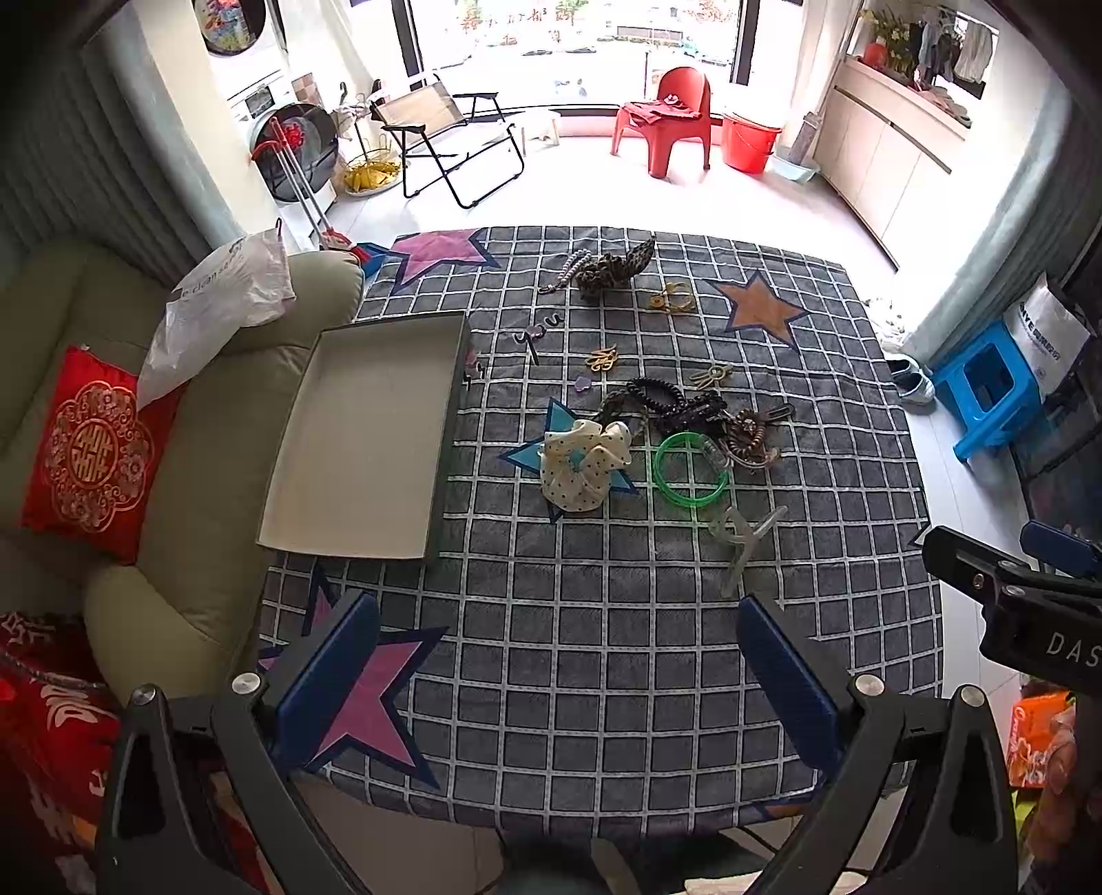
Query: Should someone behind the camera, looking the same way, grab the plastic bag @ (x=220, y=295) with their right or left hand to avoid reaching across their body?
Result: left
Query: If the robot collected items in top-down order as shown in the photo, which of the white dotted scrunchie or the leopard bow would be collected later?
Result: the white dotted scrunchie
